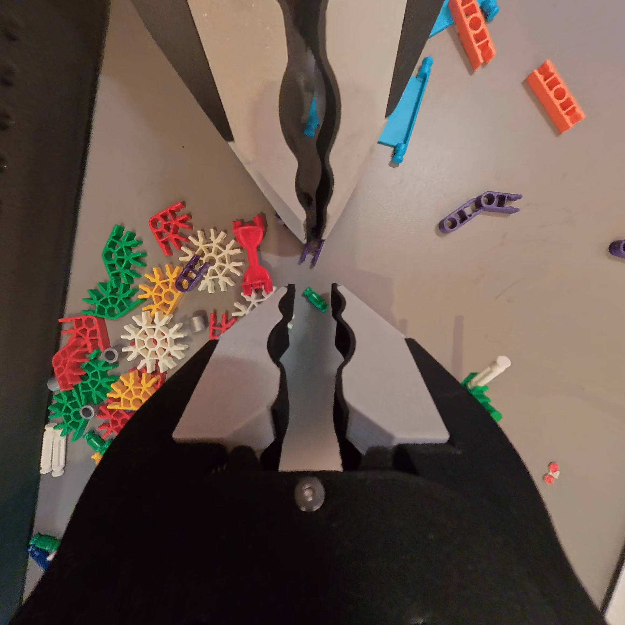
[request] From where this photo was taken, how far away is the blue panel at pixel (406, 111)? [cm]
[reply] 15.0 centimeters
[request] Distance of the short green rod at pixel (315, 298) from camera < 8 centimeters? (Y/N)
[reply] N
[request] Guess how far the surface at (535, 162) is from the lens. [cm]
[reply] 15.5 centimeters
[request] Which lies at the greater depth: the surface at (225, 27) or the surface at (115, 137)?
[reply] The surface at (115, 137)
